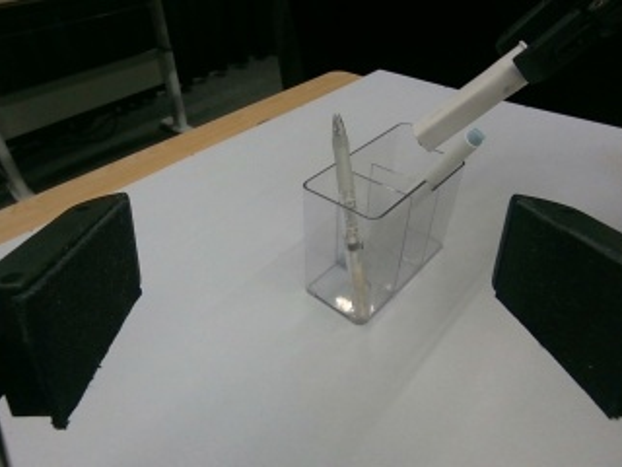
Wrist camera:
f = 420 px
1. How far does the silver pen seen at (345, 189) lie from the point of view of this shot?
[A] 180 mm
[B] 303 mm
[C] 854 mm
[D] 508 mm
B
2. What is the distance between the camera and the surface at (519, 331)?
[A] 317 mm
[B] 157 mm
A
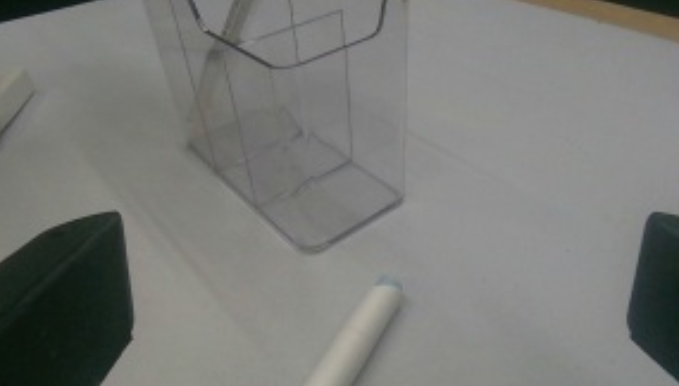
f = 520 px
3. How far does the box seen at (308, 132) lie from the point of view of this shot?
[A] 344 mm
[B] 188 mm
B
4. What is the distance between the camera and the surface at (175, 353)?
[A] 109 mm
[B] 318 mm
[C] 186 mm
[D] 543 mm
C
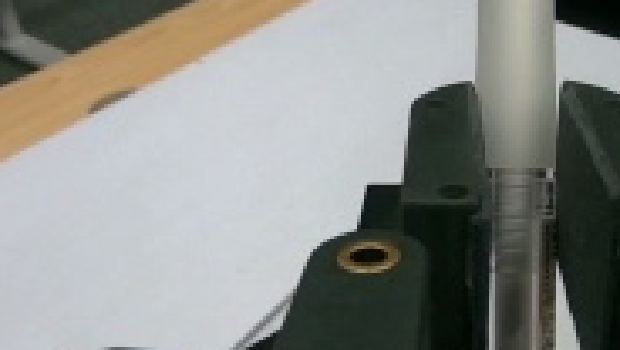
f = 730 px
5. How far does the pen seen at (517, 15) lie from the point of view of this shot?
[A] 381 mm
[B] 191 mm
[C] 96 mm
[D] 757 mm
C
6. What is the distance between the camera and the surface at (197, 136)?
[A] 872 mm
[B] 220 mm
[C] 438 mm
C
